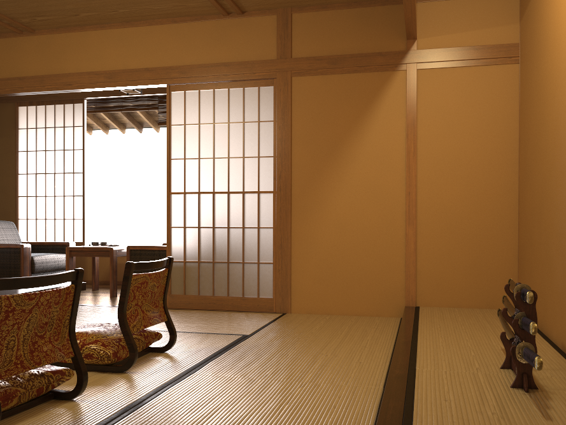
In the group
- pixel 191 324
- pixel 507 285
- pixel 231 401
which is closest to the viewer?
pixel 231 401

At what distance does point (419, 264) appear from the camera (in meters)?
4.37

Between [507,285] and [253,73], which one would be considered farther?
[253,73]

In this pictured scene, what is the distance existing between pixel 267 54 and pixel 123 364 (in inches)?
115

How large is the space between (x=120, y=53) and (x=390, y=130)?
247 cm

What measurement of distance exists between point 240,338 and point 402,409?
181 centimetres

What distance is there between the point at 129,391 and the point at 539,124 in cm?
280

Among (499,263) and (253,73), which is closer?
(499,263)

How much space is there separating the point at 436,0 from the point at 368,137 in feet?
3.80

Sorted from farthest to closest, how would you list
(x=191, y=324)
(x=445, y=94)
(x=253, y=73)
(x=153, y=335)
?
(x=253, y=73)
(x=445, y=94)
(x=191, y=324)
(x=153, y=335)

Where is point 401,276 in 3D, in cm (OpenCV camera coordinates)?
(93, 51, 441)

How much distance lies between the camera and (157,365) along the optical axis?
2900mm

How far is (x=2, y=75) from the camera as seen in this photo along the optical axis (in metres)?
5.34

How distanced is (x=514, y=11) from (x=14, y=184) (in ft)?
19.9

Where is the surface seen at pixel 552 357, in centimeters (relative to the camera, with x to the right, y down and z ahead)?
(129, 70, 267)

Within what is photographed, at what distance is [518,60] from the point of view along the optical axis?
13.9ft

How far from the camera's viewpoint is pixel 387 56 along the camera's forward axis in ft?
14.6

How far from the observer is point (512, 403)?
77.8 inches

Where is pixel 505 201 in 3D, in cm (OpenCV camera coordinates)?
(167, -9, 423)

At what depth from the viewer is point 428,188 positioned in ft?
14.3

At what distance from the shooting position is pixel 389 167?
14.6ft

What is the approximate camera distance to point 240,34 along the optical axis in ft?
15.7

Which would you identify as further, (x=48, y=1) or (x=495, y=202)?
(x=48, y=1)
